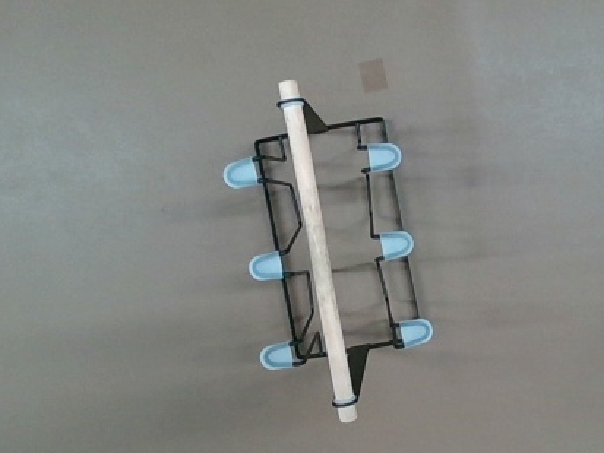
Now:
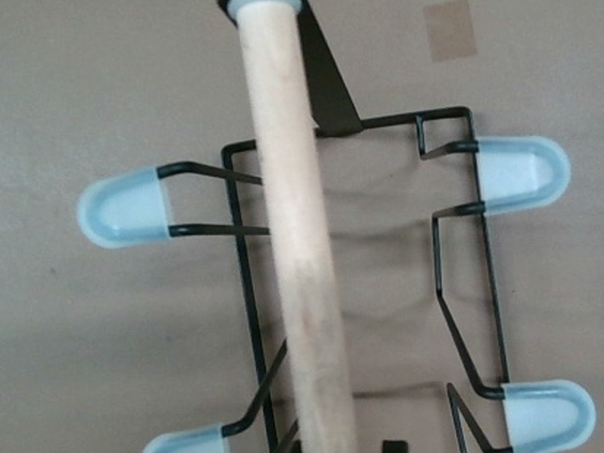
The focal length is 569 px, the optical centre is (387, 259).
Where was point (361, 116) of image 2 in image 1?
[327, 123]
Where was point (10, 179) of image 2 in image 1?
[136, 160]
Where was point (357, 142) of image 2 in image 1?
[326, 136]
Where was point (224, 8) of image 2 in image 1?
[279, 106]
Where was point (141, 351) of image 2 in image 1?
[213, 252]
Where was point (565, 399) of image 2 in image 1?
[403, 238]
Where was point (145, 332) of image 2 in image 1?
[215, 241]
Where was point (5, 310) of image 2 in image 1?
[136, 232]
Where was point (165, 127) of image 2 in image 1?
[222, 130]
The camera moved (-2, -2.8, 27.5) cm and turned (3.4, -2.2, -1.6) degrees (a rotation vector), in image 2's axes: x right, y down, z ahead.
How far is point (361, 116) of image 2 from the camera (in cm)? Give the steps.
Match in image 1: (327, 123)
Lens distortion: small
With the camera's turn undone = (327, 123) rotated by (-3.4, 2.2, 1.6) degrees = (353, 157)
Parallax in y = 157 - 116 = 41 px
Pixels from centre = 157 - 259 = -102 px
Depth = (focal length × move down - pixels from centre × move ahead) / parallax = (569 × (-2.8) - (-102) × 27.5) / 41 = (-1593.2 - (-2805)) / 41 = 1211.8 / 41 = 29.6 cm
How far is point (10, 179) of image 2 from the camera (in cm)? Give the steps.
Match in image 1: (136, 160)
Lens distortion: small
With the camera's turn undone = (136, 160) rotated by (-3.4, 2.2, 1.6) degrees = (166, 189)
Parallax in x = 166 - 10 = 156 px
Pixels from centre = 166 - 387 = -221 px
Depth = (focal length × move right - pixels from centre × move ahead) / parallax = (569 × (-2) - (-221) × 27.5) / 156 = (-1138 - (-6077.5)) / 156 = 4939.5 / 156 = 31.7 cm
